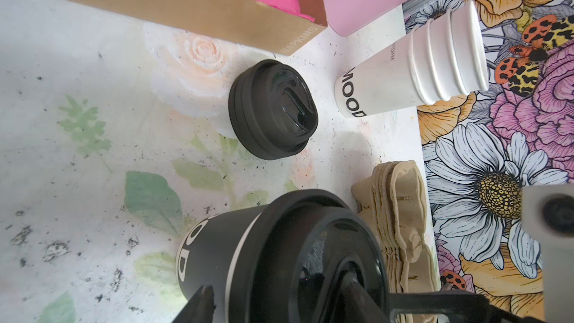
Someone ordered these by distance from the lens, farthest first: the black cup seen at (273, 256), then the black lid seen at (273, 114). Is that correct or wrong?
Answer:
wrong
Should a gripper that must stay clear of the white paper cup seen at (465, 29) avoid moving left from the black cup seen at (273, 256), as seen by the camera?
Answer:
no
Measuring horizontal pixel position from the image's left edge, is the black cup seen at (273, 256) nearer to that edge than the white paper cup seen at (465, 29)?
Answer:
yes
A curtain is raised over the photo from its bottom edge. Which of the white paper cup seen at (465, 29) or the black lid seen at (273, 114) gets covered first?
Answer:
the black lid
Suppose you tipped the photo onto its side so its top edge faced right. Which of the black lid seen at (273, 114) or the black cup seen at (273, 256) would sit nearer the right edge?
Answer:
the black lid
